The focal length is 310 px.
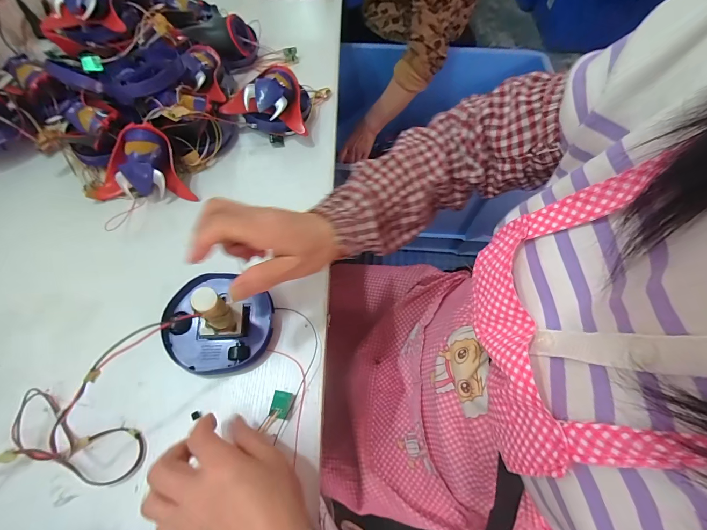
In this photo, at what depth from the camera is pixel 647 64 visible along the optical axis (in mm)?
196

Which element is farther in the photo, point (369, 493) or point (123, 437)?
point (369, 493)

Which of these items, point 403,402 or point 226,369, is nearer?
point 226,369

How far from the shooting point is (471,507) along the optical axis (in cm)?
36.0

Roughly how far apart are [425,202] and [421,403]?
0.848ft

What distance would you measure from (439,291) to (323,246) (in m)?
0.304

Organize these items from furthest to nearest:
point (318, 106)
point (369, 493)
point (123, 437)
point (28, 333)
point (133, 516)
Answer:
point (318, 106) → point (369, 493) → point (28, 333) → point (123, 437) → point (133, 516)

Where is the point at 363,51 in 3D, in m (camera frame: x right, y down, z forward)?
(0.025, -0.515, 0.757)

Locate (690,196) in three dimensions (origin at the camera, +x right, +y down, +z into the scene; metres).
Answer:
(0.174, -0.036, 0.163)

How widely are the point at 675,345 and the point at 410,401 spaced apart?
333 mm

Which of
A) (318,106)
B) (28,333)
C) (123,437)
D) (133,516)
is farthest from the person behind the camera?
(318,106)

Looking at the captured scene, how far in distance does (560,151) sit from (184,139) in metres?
0.460

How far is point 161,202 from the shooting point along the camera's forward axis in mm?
437

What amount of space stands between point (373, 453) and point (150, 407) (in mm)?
289

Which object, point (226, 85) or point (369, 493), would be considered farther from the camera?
point (226, 85)

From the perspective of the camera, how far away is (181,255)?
0.410 m

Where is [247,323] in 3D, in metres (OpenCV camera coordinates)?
(-0.116, 0.064, 0.345)

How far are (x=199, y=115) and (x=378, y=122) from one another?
1.668 ft

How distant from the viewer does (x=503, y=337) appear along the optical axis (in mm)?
246

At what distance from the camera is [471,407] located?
1.055 feet

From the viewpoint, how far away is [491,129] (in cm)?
30.6

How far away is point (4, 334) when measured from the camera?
0.343 meters

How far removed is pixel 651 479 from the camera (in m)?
0.159
